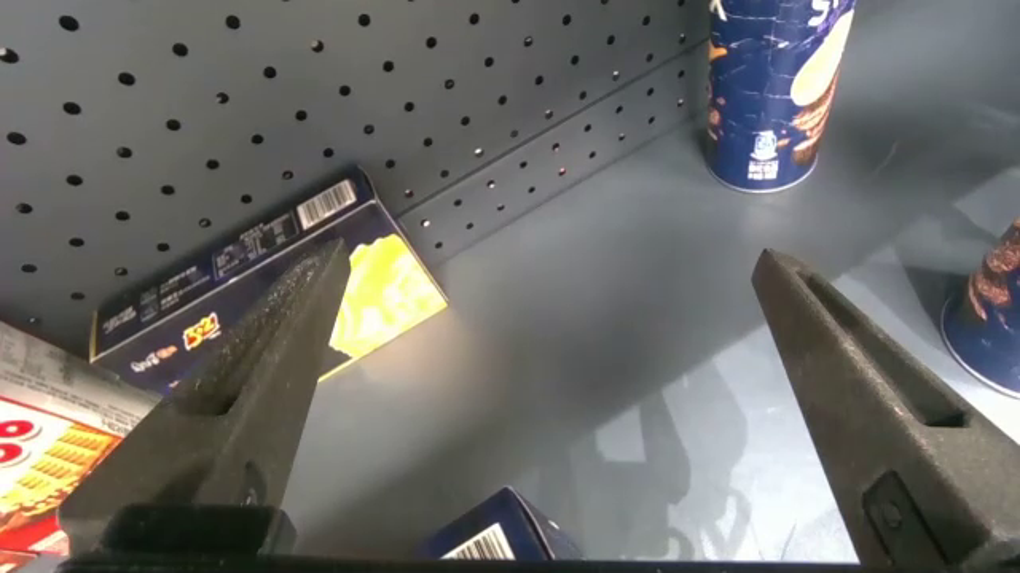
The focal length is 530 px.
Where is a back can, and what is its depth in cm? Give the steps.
Pixel: (773, 96)
Edges: (708, 90), (832, 98)
Size in pixels = sqrt((832 - 708)**2 + (98 - 90)**2) = 124 px
Actual size ~ 6.5 cm
Distance from the camera = focal length * actual size / size in pixels = 530 * 6.5 / 124 = 27.8 cm
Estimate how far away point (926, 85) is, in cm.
34.9
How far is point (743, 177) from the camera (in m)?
0.33
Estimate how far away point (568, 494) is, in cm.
26.5
